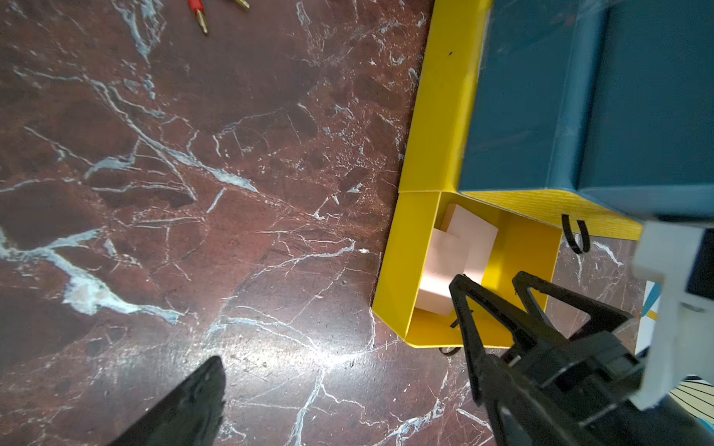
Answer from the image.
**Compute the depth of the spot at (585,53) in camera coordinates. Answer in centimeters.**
Depth: 13.3 cm.

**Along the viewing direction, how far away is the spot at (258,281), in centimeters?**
About 21.3 cm from the camera.

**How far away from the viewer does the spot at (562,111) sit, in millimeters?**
Roughly 136 mm from the viewpoint.

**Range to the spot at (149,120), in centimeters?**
Roughly 17.3 cm.

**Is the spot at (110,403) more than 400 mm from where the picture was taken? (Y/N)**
N.

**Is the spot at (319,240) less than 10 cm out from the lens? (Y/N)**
N.

